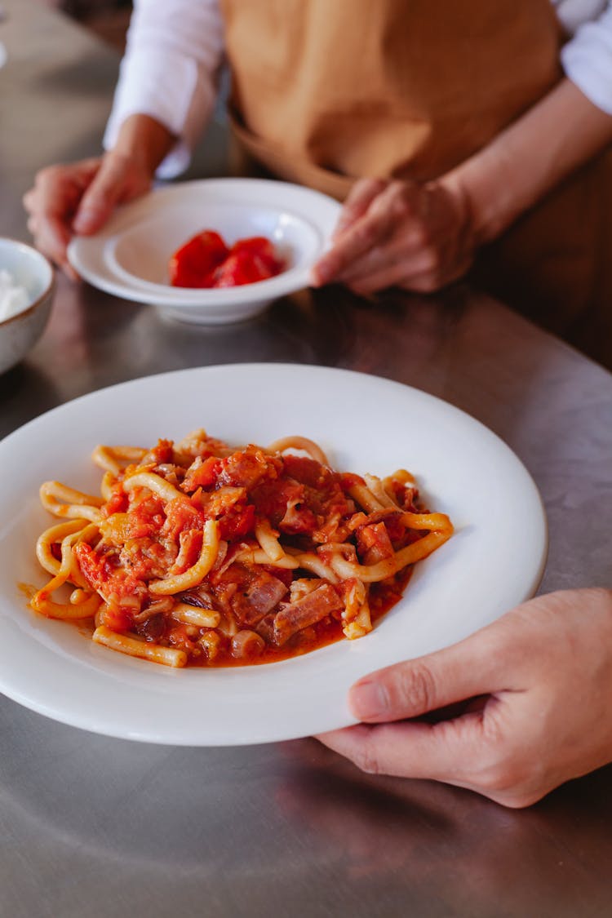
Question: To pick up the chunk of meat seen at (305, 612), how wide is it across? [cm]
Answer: ~1.6 cm

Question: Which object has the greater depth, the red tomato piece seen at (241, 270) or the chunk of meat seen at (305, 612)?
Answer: the red tomato piece

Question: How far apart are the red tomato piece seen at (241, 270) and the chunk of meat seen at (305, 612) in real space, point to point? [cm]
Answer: ~37.1 cm

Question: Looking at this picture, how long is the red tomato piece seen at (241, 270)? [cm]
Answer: ~4.8 cm

